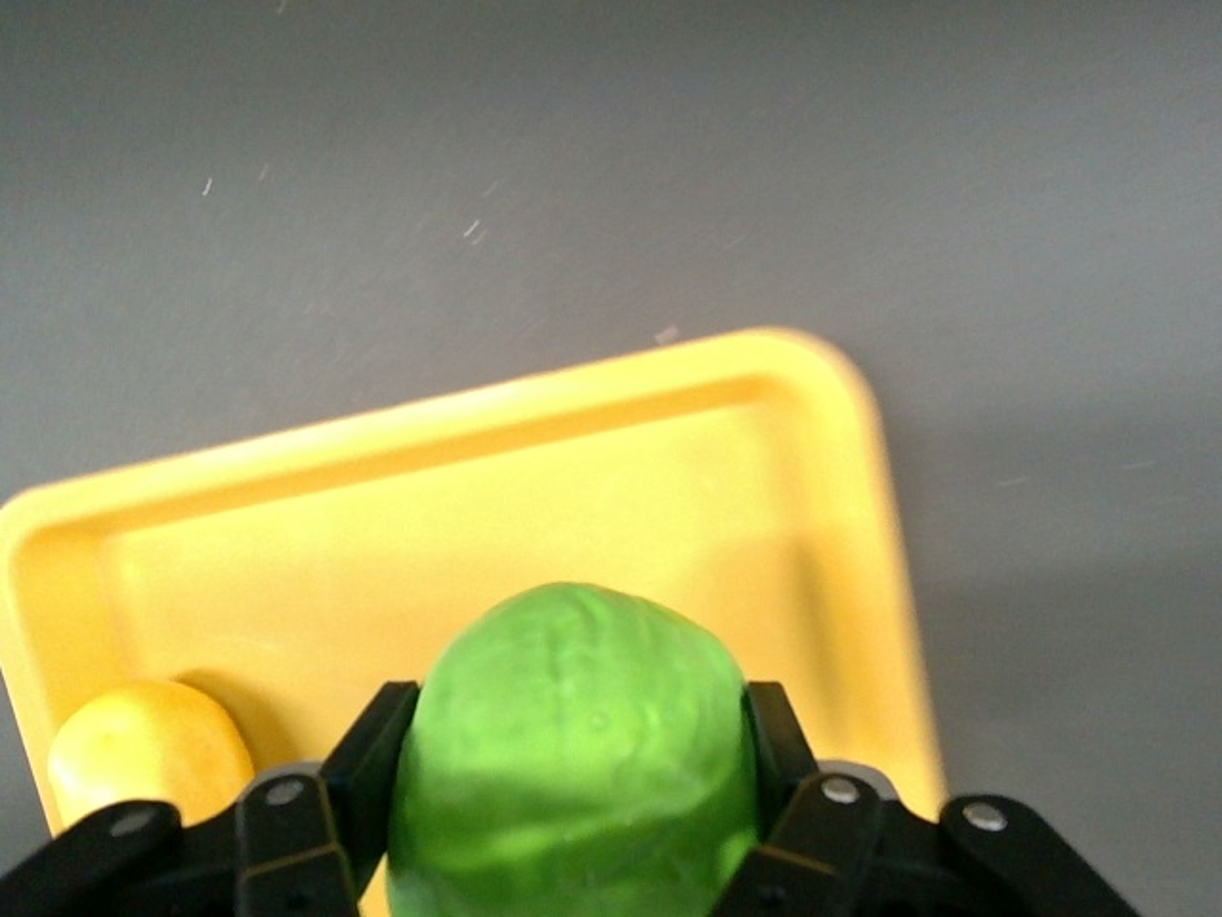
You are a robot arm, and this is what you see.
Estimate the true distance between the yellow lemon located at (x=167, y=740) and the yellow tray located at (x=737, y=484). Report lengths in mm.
around 226 mm
